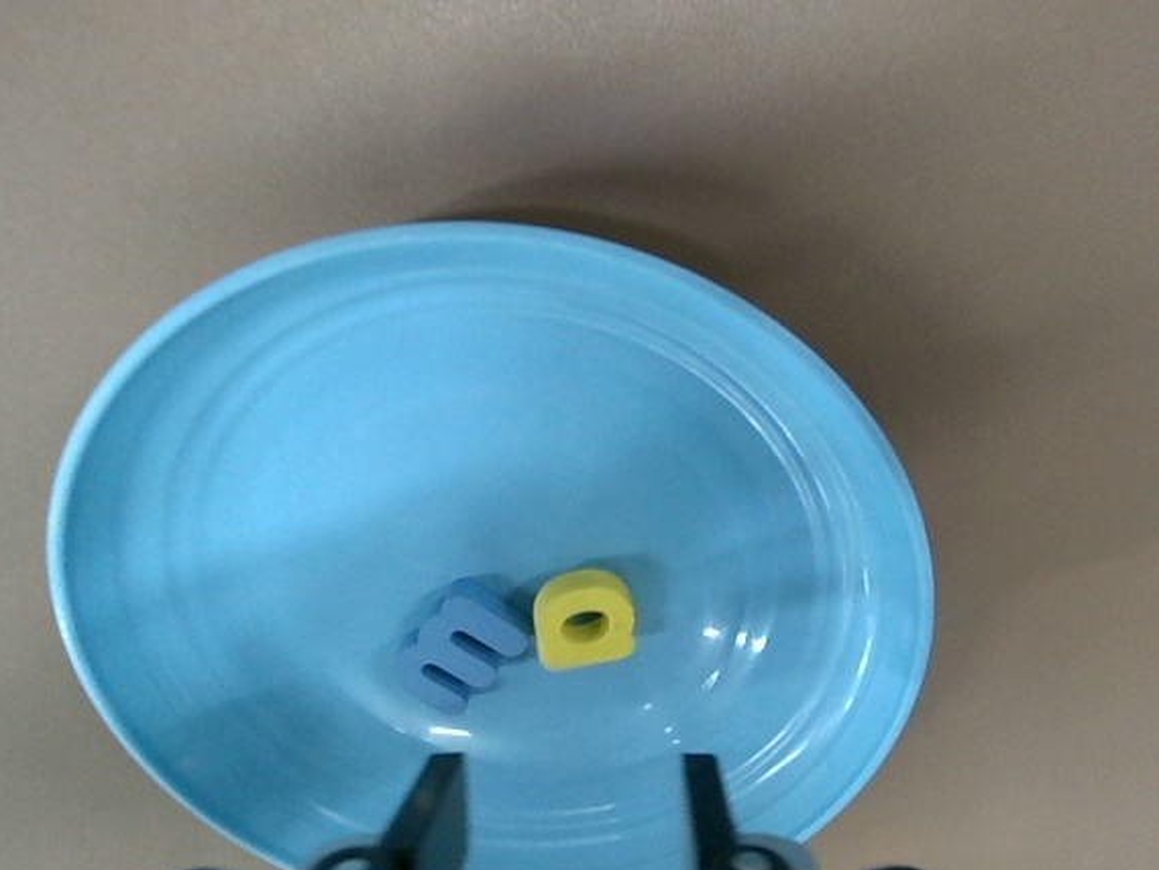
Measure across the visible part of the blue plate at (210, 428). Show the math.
Physical span ≈ 18.8 cm
Edges: (66, 446), (917, 692)
Span in pixels = √((917 − 66)² + (692 − 446)²) = 886 px
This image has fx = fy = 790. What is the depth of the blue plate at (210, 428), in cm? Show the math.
Depth = focal length × physical span ÷ span in pixels = 790 × 18.8 ÷ 886 = 16.8 cm
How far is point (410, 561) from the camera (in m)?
0.192
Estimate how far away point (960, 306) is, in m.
0.168
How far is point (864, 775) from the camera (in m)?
0.202
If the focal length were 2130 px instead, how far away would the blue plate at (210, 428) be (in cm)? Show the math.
Depth = focal length × physical span ÷ span in pixels = 2130 × 18.8 ÷ 886 = 45.2 cm
